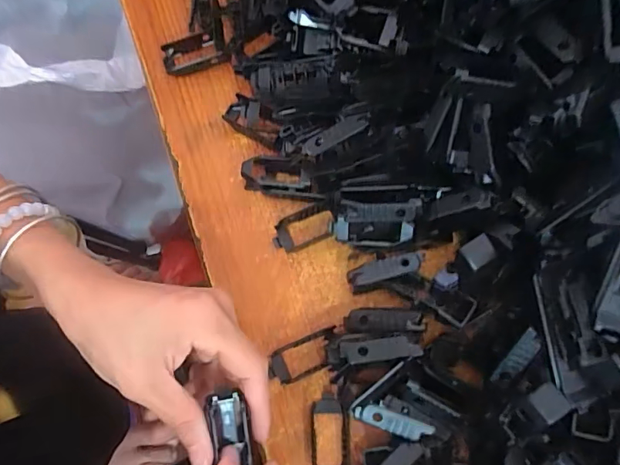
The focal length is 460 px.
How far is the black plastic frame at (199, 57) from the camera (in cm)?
32.7
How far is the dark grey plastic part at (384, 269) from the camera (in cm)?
28.1
